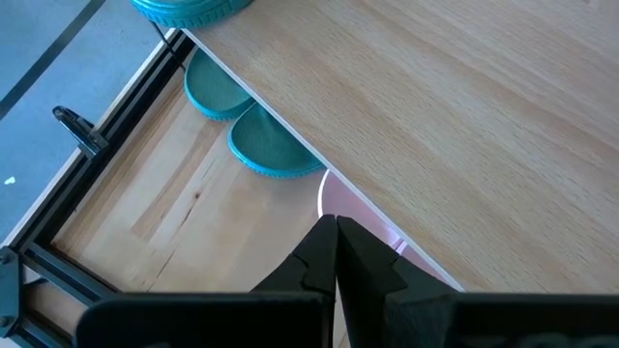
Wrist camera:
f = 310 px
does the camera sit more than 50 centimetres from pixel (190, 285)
no
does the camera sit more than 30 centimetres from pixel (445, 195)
no
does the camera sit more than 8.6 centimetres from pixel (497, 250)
yes
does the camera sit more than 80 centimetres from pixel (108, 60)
yes
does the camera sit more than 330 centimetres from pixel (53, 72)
no
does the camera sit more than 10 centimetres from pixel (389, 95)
yes
